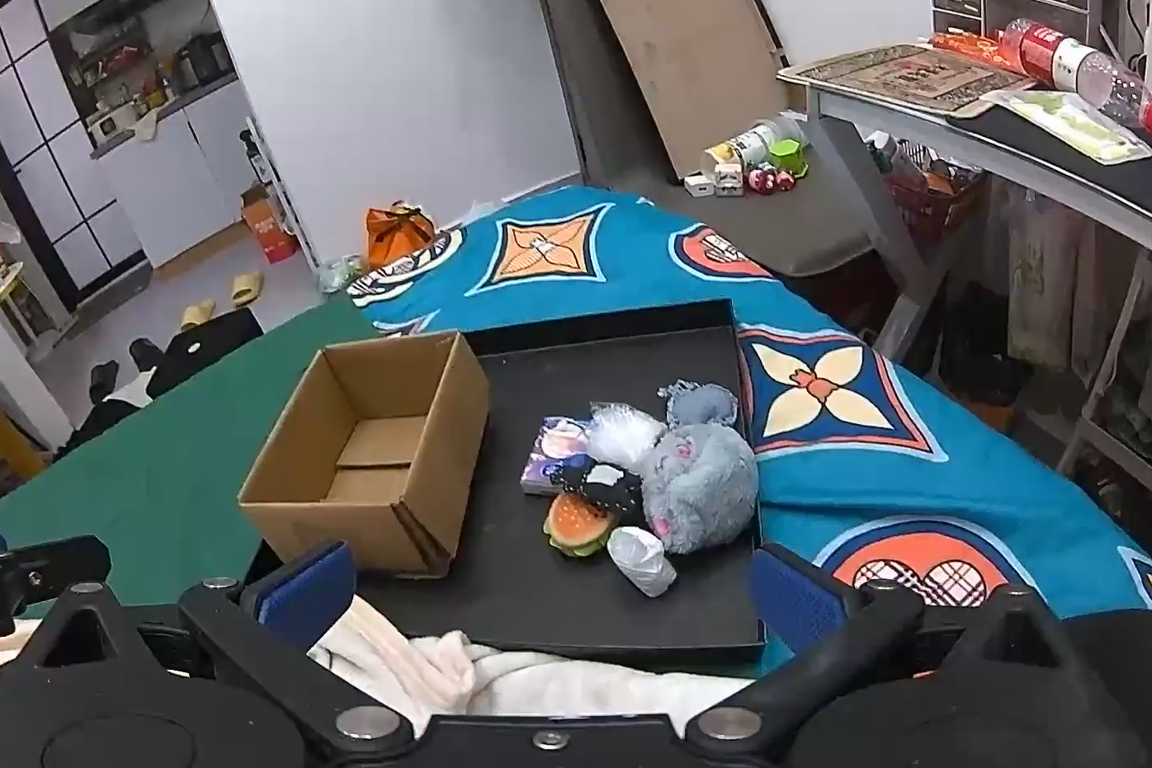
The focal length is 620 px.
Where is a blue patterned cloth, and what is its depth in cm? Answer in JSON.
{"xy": [884, 480], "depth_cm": 42.5}
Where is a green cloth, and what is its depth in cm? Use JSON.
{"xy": [154, 487], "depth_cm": 66.1}
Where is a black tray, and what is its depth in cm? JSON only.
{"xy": [512, 592], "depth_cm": 44.4}
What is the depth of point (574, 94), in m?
0.931
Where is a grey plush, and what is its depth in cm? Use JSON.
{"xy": [700, 477], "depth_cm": 40.1}
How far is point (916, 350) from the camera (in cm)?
83.2
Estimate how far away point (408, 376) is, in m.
0.575
